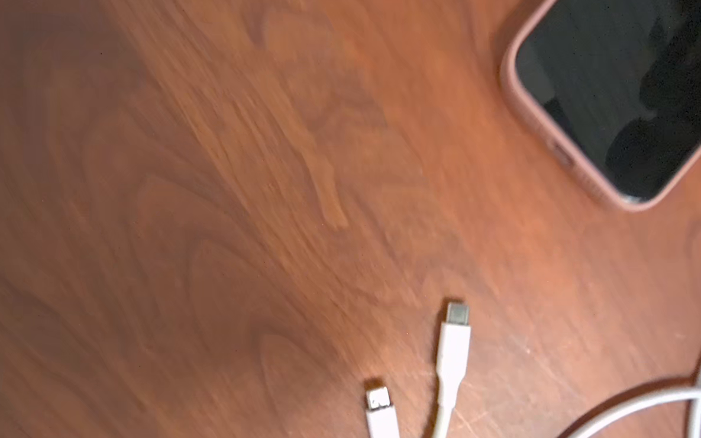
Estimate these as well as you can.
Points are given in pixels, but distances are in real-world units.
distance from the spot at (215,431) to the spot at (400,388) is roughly 6.9 cm
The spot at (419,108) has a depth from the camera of 14.5 cm.
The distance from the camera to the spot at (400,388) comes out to 14.1 cm.
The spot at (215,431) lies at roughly 14.2 cm from the camera.
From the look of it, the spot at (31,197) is 14.7 cm from the camera.
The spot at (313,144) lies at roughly 14.5 cm from the camera.
